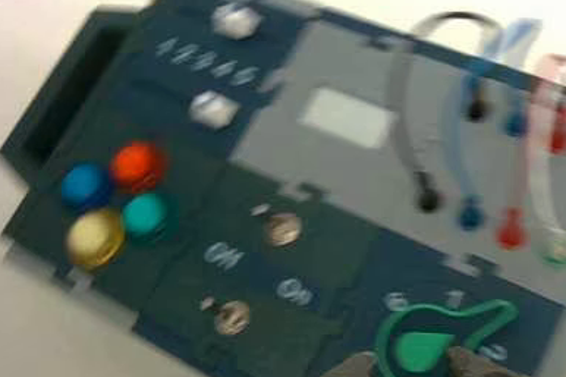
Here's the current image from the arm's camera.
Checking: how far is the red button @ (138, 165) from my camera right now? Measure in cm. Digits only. 35
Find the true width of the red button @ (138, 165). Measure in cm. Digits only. 3
